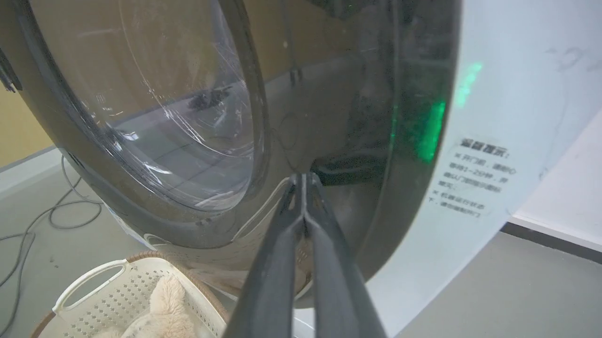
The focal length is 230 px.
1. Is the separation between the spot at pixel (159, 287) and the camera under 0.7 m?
Yes.
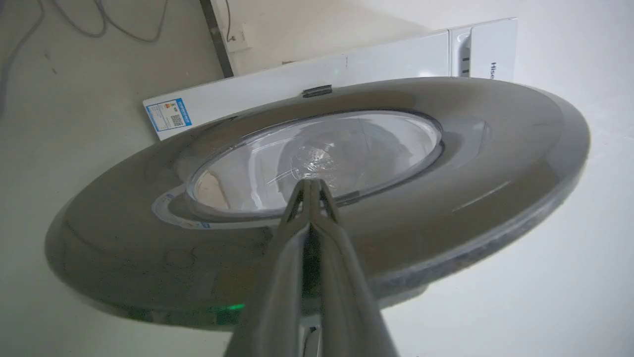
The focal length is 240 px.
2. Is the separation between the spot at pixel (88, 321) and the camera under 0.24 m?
No.
